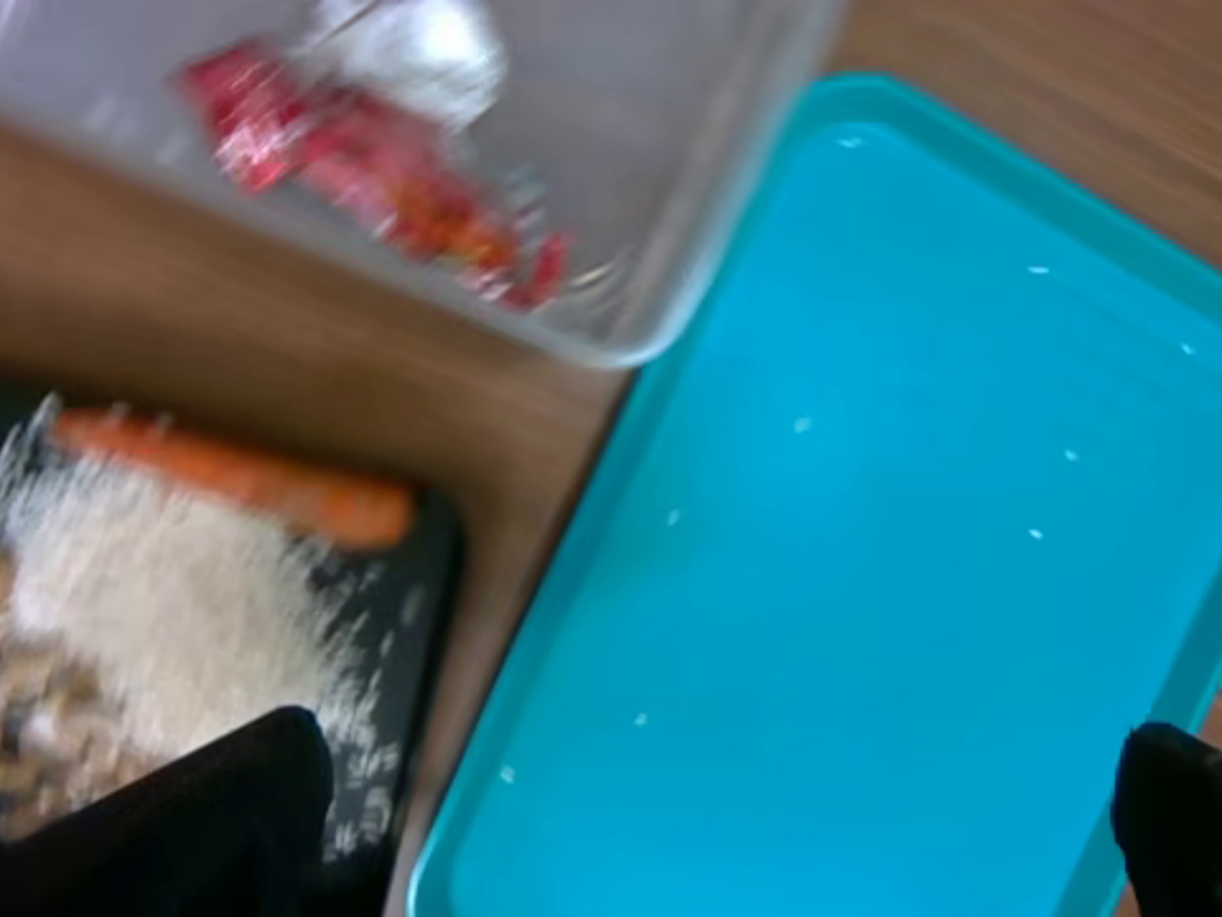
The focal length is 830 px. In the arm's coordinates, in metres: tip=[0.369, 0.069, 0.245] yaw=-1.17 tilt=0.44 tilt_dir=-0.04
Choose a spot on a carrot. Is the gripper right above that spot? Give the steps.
Carrot: at (347, 508)
Going straight down, the gripper lands at: (605, 507)
Gap right in the picture ≈ -0.092 m
Gap up in the picture ≈ 0.004 m
Picture right, in the arm's axes = (cos(yaw), sin(yaw)) = (cos(-1.17), sin(-1.17)) = (0.390, -0.921)
Picture up, in the arm's axes = (-sin(yaw), cos(yaw)) = (0.921, 0.390)
Move = gap right · picture right + gap up · picture up = -0.092 · (0.390, -0.921) + 0.004 · (0.921, 0.390) = (-0.032, 0.086) m
Goal = tip + move = (0.369, 0.069) + (-0.032, 0.086) = (0.337, 0.155) m
Distance to move = √((-0.032)² + 0.086²) = 0.092 m
Lined up (within 0.02 m)? 0.092 ≥ 0.02, so no
